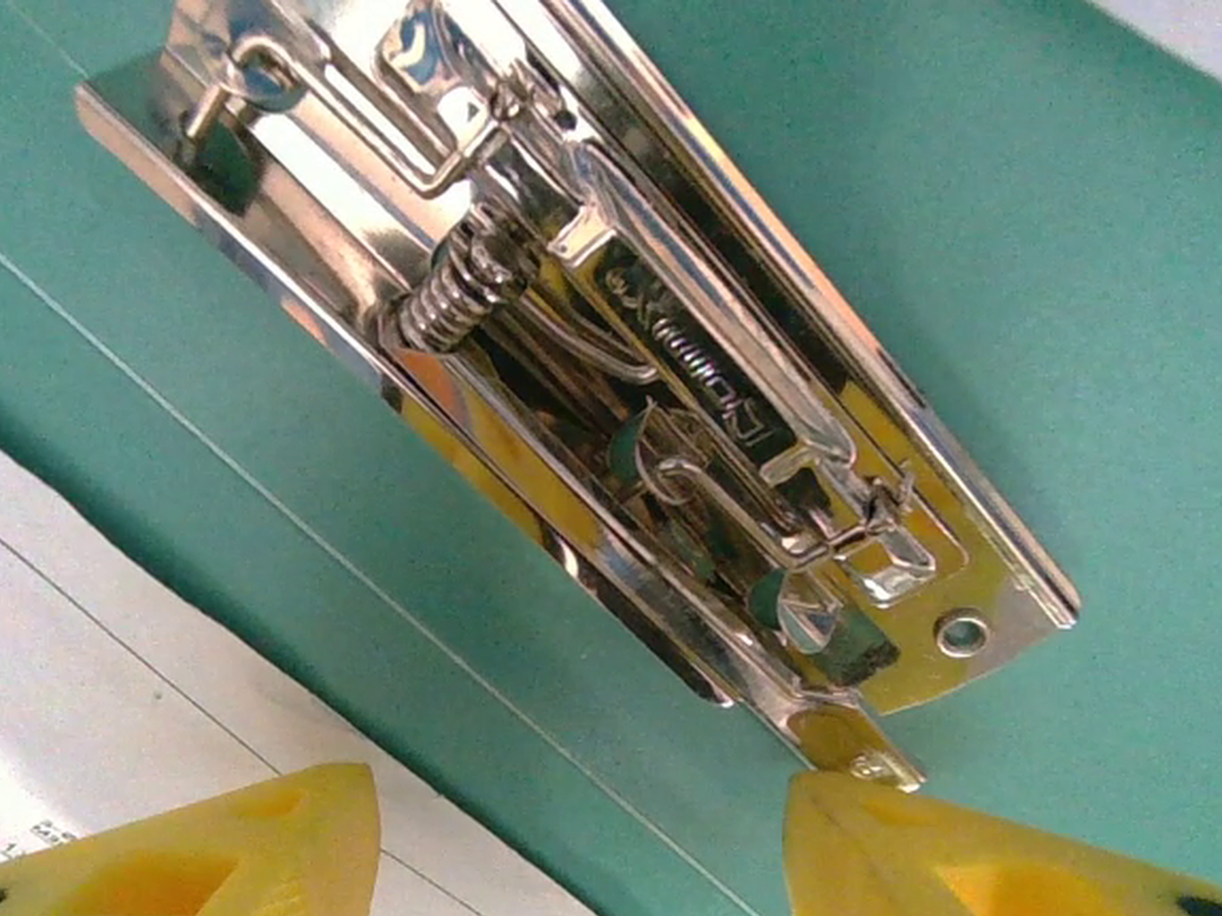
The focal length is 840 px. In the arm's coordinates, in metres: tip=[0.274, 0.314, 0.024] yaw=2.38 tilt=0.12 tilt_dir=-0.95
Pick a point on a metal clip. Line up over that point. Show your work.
Metal clip: pixel (472, 190)
Spot straight below the gripper: (593, 760)
Gap right in the image ~ -0.010 m
Gap up in the image ~ 0.065 m
Image right, in the arm's axes = (cos(yaw), sin(yaw)) = (cos(2.38), sin(2.38)) = (-0.724, 0.690)
Image up, in the arm's axes = (-sin(yaw), cos(yaw)) = (-0.690, -0.724)
Move = gap right * image right + gap up * image up = -0.010 * (-0.724, 0.690) + 0.065 * (-0.690, -0.724) = (-0.038, -0.054) m
New position = tip + move = (0.274, 0.314) + (-0.038, -0.054) = (0.236, 0.260) m
Length of the move = sqrt((-0.038)**2 + (-0.054)**2) = 0.066 m
Lined up before moving (within 0.02 m)? 0.066 >= 0.02, so no
